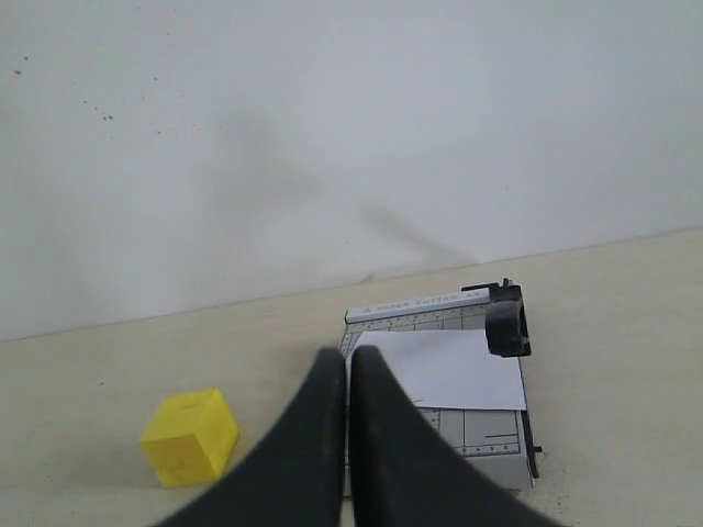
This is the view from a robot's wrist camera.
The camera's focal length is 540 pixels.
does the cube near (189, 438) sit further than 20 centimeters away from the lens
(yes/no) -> Yes
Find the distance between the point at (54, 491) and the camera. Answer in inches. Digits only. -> 22.9
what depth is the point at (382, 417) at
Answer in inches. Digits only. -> 3.4
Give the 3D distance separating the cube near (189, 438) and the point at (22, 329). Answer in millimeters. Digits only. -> 685
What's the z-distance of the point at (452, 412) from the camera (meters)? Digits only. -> 0.451
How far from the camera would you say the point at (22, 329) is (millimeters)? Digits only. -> 1005
